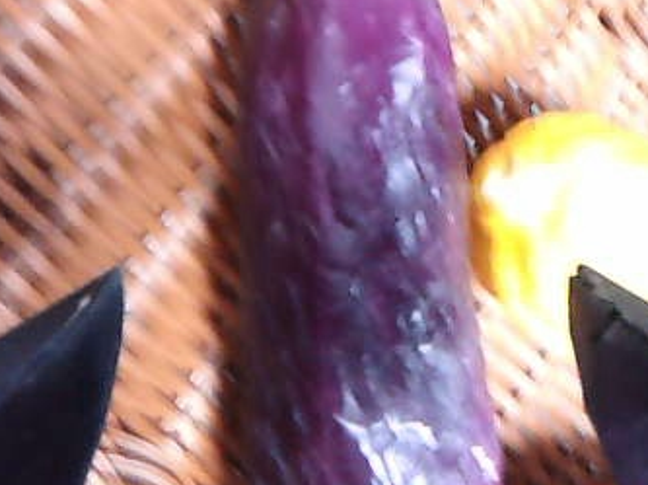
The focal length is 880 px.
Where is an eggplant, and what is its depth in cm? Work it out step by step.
Position in the image: (362, 234)
Endpoints: (240, 138), (462, 132)
Size in pixels = √((462 − 240)² + (138 − 132)²) = 222 px
True size ≈ 3.1 cm
Distance = focal length × true size ÷ size in pixels = 880 × 3.1 ÷ 222 = 12.3 cm
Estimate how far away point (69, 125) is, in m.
0.136
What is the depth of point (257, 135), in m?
0.123
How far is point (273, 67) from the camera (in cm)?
12.1
